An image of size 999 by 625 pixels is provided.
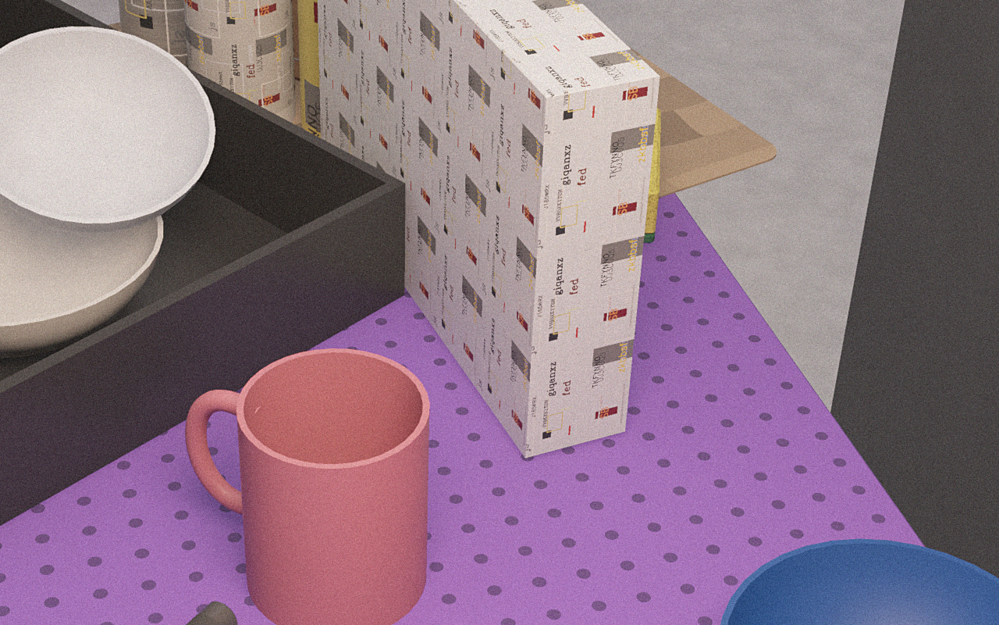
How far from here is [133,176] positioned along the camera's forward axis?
1.03 m

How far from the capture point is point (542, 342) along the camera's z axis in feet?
2.93

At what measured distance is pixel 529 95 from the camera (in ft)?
2.72

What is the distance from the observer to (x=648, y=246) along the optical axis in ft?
3.61

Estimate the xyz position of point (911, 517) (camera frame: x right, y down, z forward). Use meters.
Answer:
(0.338, 0.168, 1.500)

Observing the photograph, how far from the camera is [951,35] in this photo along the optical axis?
1.33 m

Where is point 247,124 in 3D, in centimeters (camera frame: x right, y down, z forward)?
(-14.8, -11.0, 107.1)

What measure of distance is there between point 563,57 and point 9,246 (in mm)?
381

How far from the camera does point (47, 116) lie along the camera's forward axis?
3.395 ft

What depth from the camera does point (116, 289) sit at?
3.114 feet

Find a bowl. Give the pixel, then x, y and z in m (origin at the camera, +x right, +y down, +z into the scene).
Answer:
(98, 129), at (-0.228, -0.104, 1.041)

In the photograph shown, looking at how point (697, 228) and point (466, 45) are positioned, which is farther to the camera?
point (697, 228)

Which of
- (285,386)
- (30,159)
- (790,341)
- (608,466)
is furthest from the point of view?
(790,341)

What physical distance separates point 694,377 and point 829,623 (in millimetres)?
207

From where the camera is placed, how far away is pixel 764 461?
941mm

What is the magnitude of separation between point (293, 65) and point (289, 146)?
0.487 feet

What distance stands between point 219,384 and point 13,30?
0.38m

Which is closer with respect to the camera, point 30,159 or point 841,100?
point 30,159
